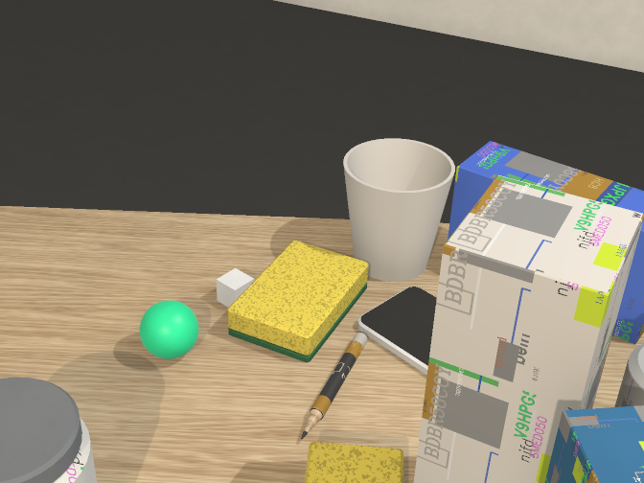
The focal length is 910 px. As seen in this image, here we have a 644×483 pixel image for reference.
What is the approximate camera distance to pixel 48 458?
444mm

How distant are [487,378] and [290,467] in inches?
7.32

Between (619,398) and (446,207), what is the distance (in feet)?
5.447

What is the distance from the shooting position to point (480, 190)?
71.6 centimetres

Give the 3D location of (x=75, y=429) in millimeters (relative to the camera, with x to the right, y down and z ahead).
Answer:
(-126, 96, 462)

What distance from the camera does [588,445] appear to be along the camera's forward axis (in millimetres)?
381

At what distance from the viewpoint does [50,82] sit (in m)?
2.653

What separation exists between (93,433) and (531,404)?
30.3 centimetres

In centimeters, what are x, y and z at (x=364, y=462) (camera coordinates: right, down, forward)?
(2.6, 13.3, 54.5)

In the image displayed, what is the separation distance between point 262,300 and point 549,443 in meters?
0.289

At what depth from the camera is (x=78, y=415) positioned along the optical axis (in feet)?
1.545

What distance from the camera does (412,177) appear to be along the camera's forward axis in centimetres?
77.2

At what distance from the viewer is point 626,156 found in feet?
7.785

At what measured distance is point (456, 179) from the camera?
72.5 centimetres

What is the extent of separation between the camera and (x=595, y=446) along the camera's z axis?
0.380m

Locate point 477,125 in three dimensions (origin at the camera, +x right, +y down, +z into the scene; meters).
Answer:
(0.430, -0.321, 2.502)

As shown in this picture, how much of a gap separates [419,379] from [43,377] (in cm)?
26.9
